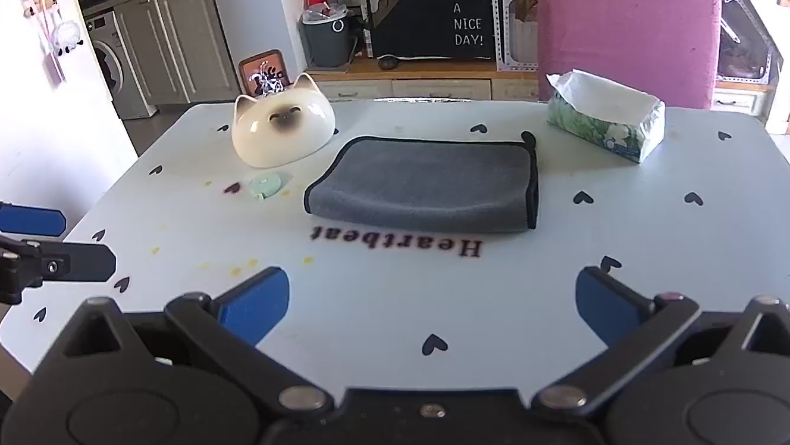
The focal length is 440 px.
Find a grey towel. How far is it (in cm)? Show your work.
Location: (382, 181)
Endpoints: (307, 188), (537, 181)
Apparent size = sqrt((537 - 307)^2 + (188 - 181)^2) = 230 px
Physical size ≈ 30.2 cm
Distance from the camera = focal length * physical size / apparent size = 440 * 30.2 / 230 = 57.8 cm
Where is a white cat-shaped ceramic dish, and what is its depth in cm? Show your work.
Location: (276, 130)
Endpoints: (271, 94), (294, 160)
Apparent size = sqrt((294 - 271)^2 + (160 - 94)^2) = 70 px
Physical size ≈ 11.2 cm
Distance from the camera = focal length * physical size / apparent size = 440 * 11.2 / 70 = 70.4 cm
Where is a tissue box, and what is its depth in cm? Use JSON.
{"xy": [616, 117], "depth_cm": 58.6}
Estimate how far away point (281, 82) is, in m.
0.680
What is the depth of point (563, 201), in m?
0.556
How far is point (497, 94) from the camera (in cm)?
205.8
